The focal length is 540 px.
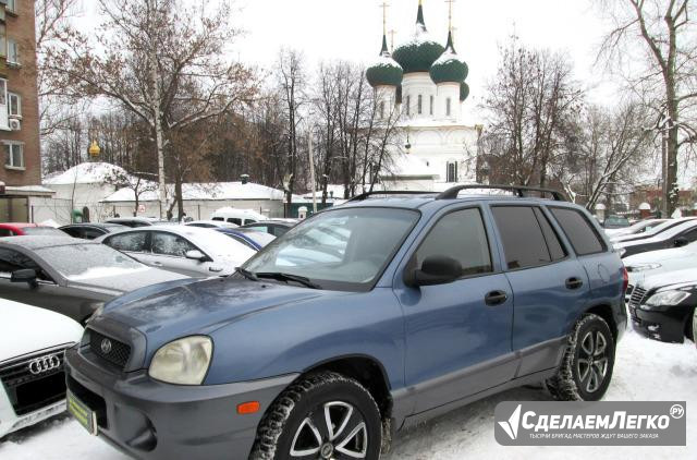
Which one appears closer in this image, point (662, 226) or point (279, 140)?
point (662, 226)

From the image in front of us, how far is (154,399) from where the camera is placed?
2.53 m

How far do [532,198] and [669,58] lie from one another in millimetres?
21021

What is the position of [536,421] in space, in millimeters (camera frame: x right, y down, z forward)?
(1387, 1411, 3998)

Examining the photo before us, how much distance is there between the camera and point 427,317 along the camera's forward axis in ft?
10.9

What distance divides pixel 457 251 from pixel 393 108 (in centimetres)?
4601

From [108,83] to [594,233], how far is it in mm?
21920

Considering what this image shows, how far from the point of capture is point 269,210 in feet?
151

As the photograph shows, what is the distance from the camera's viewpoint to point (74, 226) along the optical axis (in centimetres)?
1537

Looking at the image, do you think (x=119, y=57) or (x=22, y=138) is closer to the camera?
(x=119, y=57)

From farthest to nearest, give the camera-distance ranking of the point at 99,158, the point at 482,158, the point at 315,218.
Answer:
the point at 99,158 > the point at 482,158 > the point at 315,218

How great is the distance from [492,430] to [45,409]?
10.9ft

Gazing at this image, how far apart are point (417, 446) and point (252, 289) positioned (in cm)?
163

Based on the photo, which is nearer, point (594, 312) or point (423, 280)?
point (423, 280)

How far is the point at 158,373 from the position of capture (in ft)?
8.68

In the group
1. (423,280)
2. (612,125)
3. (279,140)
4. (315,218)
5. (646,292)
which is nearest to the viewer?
(423,280)

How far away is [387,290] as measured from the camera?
323cm

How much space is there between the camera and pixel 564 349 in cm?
433

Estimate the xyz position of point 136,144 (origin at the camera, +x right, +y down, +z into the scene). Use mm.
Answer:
(-11948, -4822, 30547)

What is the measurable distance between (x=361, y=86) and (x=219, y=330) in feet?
145

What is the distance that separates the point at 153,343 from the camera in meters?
2.71

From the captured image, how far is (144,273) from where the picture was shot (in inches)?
262

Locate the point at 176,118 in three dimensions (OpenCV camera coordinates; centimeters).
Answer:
(-898, -585, 2836)
